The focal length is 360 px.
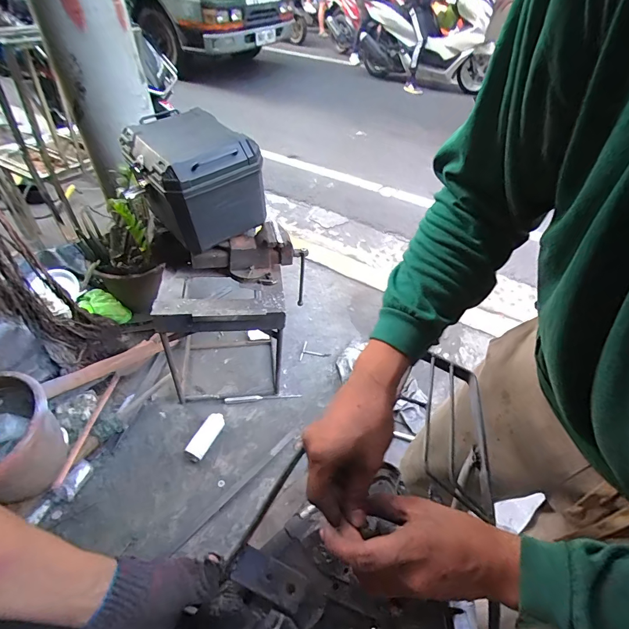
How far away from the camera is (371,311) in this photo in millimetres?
1859

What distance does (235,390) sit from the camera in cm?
145.2

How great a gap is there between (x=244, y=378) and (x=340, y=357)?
0.431 metres

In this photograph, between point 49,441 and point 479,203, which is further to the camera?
point 49,441

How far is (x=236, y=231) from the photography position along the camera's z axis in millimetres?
1150

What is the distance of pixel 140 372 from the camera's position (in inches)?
58.15

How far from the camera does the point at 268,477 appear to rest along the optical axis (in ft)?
3.927

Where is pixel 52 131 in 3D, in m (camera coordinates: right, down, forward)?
(-1.276, -0.891, 1.759)

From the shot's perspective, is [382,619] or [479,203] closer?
[479,203]

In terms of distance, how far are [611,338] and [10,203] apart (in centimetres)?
264.4

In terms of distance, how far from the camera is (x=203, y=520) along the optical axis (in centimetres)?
111.8

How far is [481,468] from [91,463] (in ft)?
4.123

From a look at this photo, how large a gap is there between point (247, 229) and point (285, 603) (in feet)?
3.345

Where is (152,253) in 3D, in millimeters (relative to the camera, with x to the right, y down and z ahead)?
(-655, -245, 1455)

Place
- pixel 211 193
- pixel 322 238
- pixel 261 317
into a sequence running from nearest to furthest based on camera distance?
1. pixel 211 193
2. pixel 261 317
3. pixel 322 238

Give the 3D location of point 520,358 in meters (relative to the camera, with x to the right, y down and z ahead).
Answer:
(0.289, 0.062, 0.506)

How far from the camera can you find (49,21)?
1.091 m

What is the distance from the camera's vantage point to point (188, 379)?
4.878ft

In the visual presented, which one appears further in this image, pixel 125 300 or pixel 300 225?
pixel 300 225

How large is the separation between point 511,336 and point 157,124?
1.126m

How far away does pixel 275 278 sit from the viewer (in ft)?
4.044

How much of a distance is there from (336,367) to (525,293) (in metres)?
1.047

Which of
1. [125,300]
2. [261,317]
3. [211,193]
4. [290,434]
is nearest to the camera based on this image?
[211,193]
